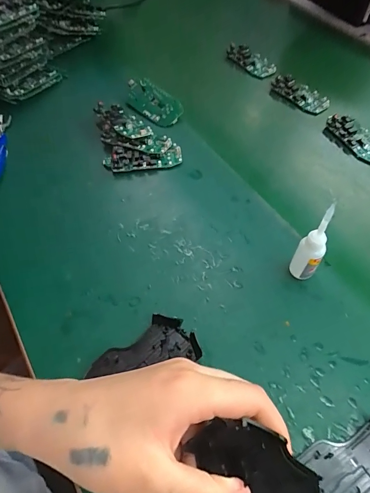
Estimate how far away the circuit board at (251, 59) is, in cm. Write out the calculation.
Endpoints: (228, 46), (272, 75)
True size ≈ 8.9 cm
Apparent size = √((272 − 228)² + (75 − 46)²) = 53 px
Focal length ≈ 340 px
Depth = focal length × true size / apparent size = 340 × 8.9 / 53 = 57.1 cm
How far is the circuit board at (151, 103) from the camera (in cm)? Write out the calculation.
Endpoints: (127, 83), (180, 117)
True size ≈ 9.2 cm
Apparent size = √((180 − 127)² + (117 − 83)²) = 63 px
Depth = focal length × true size / apparent size = 340 × 9.2 / 63 = 49.7 cm
